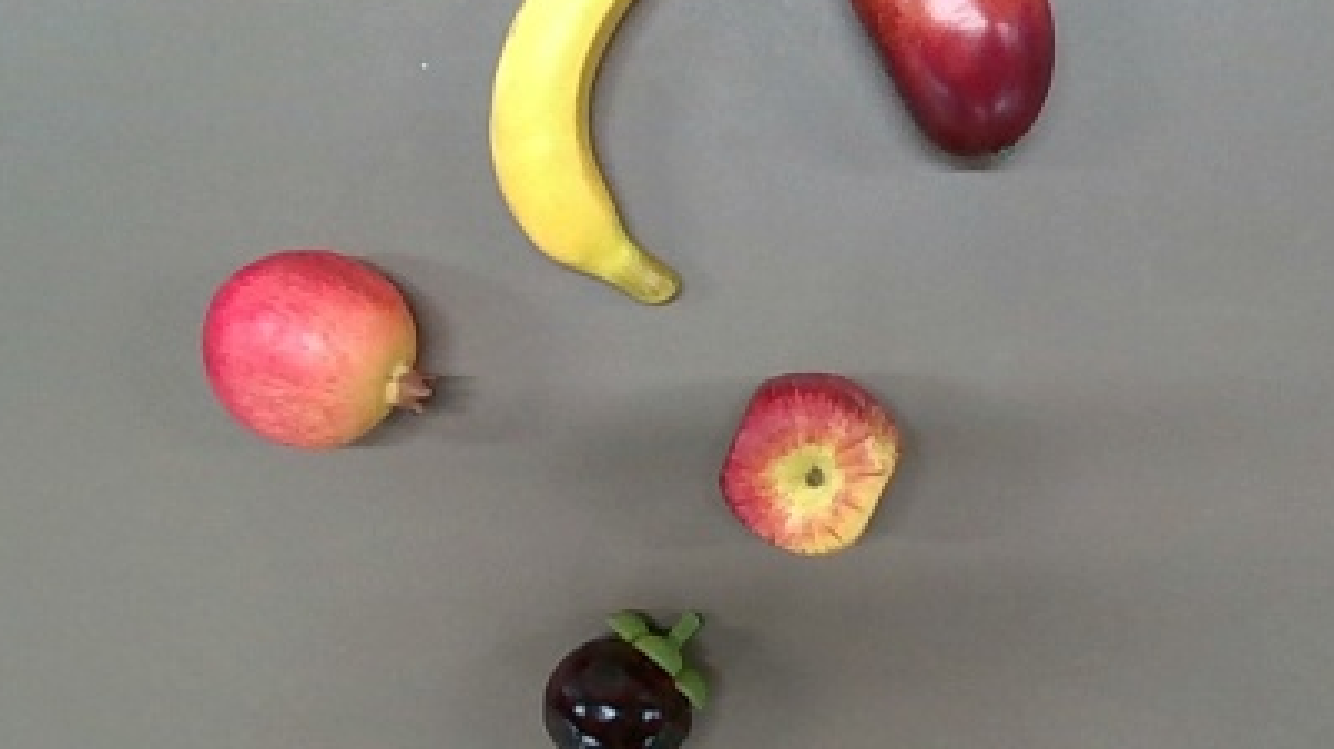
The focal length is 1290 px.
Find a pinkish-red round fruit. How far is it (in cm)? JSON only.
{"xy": [314, 344], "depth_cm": 47.5}
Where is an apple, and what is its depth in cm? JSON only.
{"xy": [813, 464], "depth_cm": 48.2}
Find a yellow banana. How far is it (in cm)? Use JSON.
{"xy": [597, 44], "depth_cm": 48.8}
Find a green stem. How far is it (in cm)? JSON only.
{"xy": [663, 650], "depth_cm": 53.4}
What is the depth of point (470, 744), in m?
0.58
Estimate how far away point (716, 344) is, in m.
0.54
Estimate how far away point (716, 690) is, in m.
0.57
